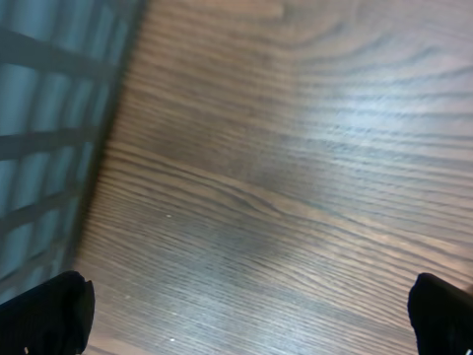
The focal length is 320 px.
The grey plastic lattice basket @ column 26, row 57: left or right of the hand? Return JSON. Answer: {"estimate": "left"}
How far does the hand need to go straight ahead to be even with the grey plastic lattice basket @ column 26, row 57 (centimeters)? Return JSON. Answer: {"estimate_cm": 4.9}
